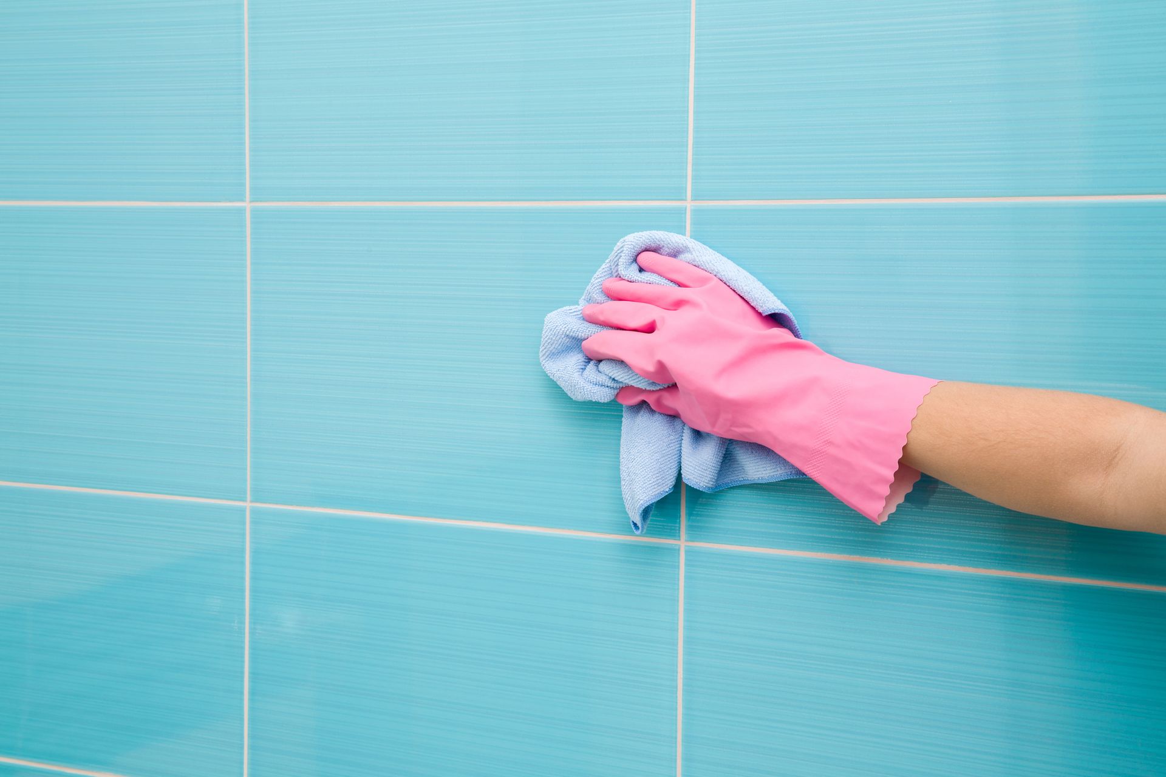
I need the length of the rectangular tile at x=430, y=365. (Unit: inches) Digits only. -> 14.3
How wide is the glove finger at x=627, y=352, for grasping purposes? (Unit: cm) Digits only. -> 2.2
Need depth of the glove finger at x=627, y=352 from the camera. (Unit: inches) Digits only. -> 24.0
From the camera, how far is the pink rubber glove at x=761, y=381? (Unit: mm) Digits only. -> 587
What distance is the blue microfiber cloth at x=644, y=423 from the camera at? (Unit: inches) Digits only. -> 25.2
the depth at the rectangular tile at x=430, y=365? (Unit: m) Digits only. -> 0.698
